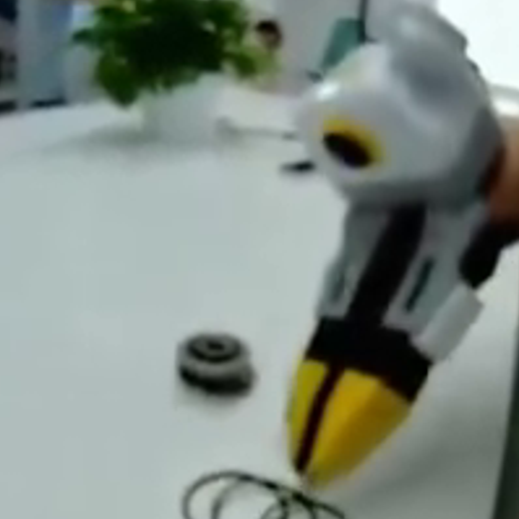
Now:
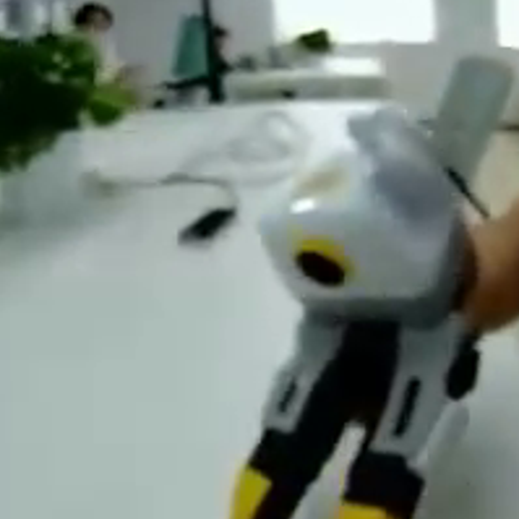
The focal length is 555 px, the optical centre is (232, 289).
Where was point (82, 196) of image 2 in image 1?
[212, 134]
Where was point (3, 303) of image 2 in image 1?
[127, 179]
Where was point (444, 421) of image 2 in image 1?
moved
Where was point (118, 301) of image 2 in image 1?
[217, 193]
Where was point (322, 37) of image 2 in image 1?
hidden
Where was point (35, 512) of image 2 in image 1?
[110, 275]
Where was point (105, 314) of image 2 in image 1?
[204, 197]
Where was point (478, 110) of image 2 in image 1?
out of view
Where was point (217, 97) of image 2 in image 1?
hidden
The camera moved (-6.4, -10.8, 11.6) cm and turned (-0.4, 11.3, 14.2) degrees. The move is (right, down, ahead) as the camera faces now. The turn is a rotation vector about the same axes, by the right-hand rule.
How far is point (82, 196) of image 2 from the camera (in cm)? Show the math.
In image 1: (212, 134)
Lens distortion: too large to triangulate
Depth by eye ≈ 84.6 cm
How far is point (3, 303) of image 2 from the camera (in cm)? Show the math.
In image 1: (127, 179)
Lens distortion: too large to triangulate
Depth by eye ≈ 54.2 cm
